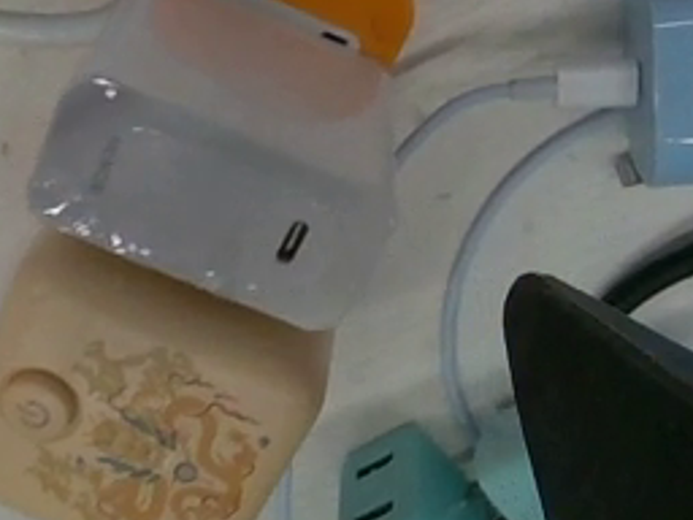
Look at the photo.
[request] distance from camera to pixel 439,437? No need to be exact.
[reply] 30 cm
[request] What's the range from the camera to pixel 391,461? No need to be exact.
[reply] 29 cm
[request] Find which of pixel 242,125 and pixel 664,513 lies farther from the camera.
[reply] Pixel 242,125
[request] So how far away from us is pixel 58,483 in this picture? No need to be exact.
[reply] 19 cm
[request] Tell me how far into the scene pixel 653,163 sits, measured from the camera. No need to be exact.
[reply] 22 cm
[request] How far off is pixel 217,44 from whoever took this picture? No need to be exact.
[reply] 18 cm
[request] What's the 3D distance pixel 439,437 to pixel 217,44? No need to be exact.
[reply] 15 cm
[request] Measure how far pixel 664,513 and pixel 391,461 are from each other. No need to be exact.
[reply] 19 cm
